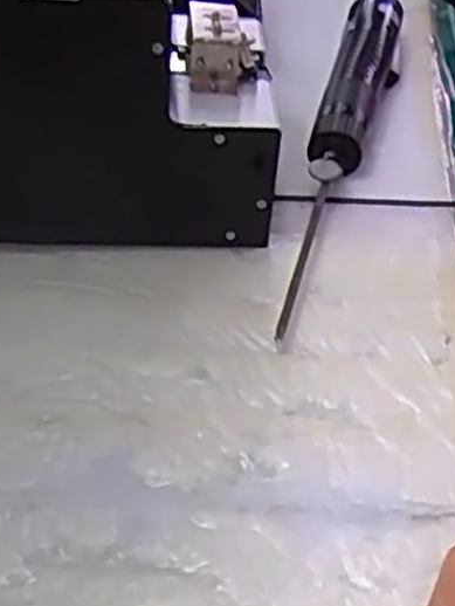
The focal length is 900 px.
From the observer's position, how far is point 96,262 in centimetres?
47.7

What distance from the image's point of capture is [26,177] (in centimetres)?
45.5

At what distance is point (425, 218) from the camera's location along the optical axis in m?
0.51

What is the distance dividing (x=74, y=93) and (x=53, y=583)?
22.2cm

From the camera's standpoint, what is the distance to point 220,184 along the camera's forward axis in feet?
1.52

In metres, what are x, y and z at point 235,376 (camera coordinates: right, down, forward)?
(0.004, 0.034, 0.416)

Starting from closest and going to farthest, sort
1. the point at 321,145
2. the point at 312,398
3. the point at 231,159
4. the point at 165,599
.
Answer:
the point at 165,599 < the point at 312,398 < the point at 231,159 < the point at 321,145

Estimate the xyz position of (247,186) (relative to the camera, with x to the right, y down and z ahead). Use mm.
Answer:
(10, -60, 464)

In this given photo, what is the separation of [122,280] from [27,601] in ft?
0.60

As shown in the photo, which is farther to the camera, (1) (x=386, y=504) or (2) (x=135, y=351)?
(2) (x=135, y=351)

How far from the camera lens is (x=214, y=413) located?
1.311 ft

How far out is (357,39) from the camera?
1.981 ft

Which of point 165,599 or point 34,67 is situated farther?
point 34,67

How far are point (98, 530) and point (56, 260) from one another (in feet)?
0.55

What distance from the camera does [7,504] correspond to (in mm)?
364

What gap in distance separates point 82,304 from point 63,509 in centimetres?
12.1

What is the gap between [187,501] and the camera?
367 millimetres

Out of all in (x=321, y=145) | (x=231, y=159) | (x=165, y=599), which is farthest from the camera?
(x=321, y=145)

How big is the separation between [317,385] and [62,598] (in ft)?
0.49

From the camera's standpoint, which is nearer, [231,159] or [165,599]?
[165,599]

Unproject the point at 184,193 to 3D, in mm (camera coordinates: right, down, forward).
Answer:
(-22, -57, 466)

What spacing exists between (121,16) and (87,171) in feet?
0.28

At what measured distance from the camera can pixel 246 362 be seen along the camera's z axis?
0.42 m
